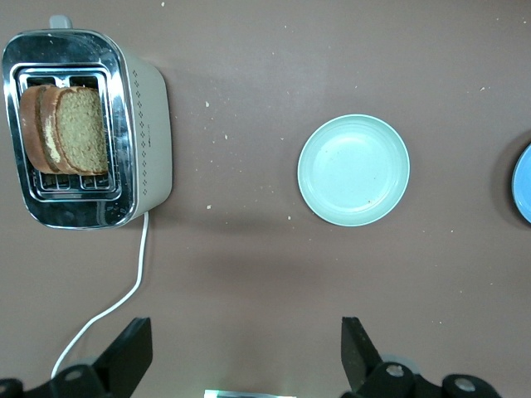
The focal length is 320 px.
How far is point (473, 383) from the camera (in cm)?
9.4
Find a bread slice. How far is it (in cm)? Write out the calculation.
Position in the image: (70, 109)
Edge pixels: (67, 88), (79, 174)
Span in pixels = √((79 − 67)² + (174 − 88)²) = 87 px
Actual span ≈ 9.9 cm
Depth = focal length × actual span / span in pixels = 320 × 9.9 / 87 = 36.4 cm
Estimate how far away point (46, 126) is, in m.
0.350
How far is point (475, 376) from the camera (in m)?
0.665
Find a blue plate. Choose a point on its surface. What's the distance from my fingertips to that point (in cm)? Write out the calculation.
Where the fingertips would meet: at (248, 324), depth ≈ 16.4 cm
Blue plate: at (353, 170), depth ≈ 58.0 cm
Forward = object depth − fingertip depth = 58.0 − 16.4 = 41.6 cm
Right of the fingertips ≈ 16.3 cm
Down from the fingertips ≈ -12.0 cm
Total distance = √(forward² + right² + down²) = √(41.6² + 16.3² + (-12.0)²) = 46.3 cm
